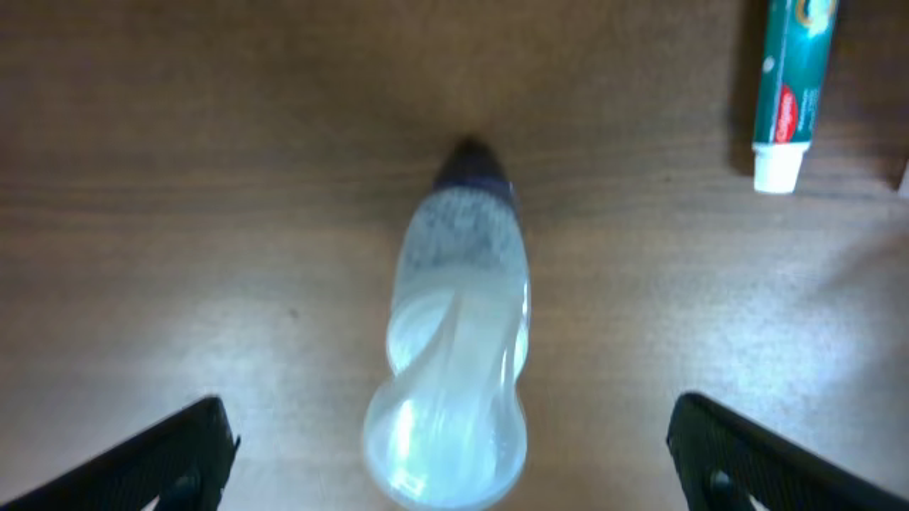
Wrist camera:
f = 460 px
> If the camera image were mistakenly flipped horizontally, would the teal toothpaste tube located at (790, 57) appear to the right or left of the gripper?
left
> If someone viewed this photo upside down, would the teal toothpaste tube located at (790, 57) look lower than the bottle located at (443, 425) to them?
yes
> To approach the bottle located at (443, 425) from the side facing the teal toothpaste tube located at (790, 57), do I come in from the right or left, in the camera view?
right
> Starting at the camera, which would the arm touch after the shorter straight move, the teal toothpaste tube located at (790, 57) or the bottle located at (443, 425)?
the bottle
